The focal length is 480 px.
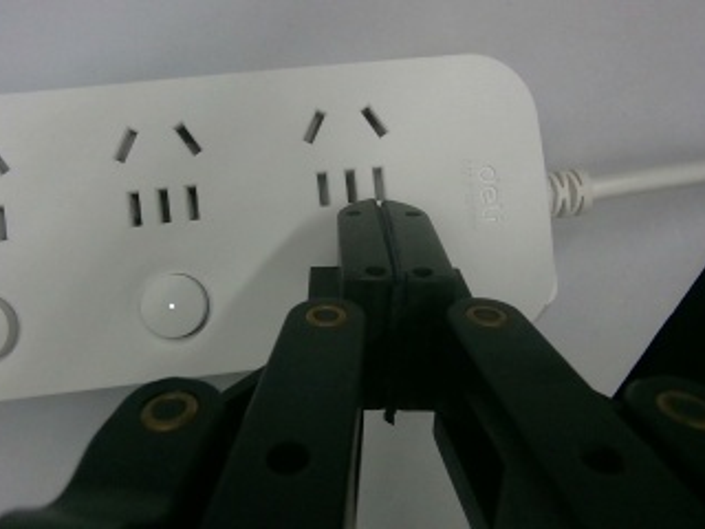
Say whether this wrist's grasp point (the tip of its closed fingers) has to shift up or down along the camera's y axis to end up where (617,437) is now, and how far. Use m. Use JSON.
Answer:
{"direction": "down", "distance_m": 0.016}

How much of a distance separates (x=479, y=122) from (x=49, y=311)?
107mm

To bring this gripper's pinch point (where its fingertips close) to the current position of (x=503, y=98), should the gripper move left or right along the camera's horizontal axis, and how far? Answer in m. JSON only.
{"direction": "right", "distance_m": 0.027}

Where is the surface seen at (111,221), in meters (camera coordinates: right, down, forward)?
(-0.054, -0.010, 0.106)

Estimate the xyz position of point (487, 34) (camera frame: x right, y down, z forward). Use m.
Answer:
(0.041, -0.070, 0.145)

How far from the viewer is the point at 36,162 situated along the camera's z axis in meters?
0.105

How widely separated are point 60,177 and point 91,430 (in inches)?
2.92

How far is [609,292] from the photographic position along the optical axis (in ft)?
0.483

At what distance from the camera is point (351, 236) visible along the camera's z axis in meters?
0.089

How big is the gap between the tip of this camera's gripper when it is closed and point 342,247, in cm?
2.8

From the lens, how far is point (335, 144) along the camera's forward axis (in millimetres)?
110

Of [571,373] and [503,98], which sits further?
[503,98]

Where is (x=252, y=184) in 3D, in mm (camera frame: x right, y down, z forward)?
(-23, -18, 109)

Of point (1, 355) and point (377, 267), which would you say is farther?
point (1, 355)

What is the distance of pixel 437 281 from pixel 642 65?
123mm

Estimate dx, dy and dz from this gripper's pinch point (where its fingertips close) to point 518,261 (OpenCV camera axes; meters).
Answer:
(0.031, -0.003, 0.002)

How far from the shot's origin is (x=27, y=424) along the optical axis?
13.4 centimetres

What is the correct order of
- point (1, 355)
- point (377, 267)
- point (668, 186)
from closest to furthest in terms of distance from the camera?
1. point (377, 267)
2. point (1, 355)
3. point (668, 186)

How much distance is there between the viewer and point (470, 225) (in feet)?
0.369

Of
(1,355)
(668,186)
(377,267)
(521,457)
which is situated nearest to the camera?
(521,457)

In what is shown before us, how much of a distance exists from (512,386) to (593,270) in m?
0.105

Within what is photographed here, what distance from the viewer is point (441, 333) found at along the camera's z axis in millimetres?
76

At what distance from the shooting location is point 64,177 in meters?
0.105

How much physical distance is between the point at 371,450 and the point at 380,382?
0.226 ft

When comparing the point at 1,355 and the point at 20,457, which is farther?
the point at 20,457

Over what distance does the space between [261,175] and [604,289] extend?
0.358 ft

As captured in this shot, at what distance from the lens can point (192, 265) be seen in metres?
0.108
